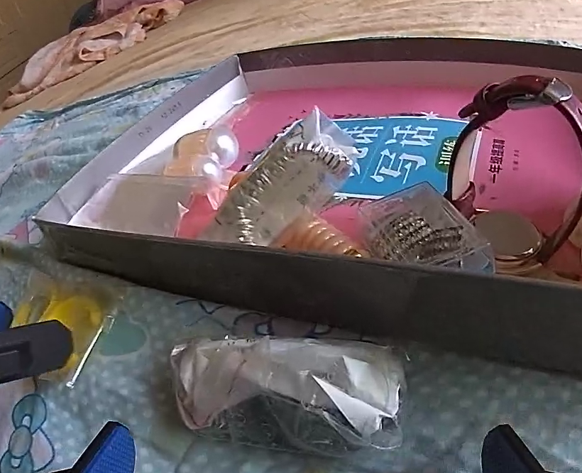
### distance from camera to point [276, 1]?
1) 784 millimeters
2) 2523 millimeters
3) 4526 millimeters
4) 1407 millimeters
1

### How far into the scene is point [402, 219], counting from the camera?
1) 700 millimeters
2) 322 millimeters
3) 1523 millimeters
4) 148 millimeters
4

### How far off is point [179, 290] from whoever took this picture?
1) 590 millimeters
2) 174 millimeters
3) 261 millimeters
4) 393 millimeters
2

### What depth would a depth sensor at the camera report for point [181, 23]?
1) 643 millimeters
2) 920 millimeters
2

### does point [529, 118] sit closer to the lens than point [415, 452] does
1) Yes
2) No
2

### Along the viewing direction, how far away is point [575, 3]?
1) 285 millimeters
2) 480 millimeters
2

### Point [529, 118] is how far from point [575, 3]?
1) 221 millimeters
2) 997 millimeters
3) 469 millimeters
3

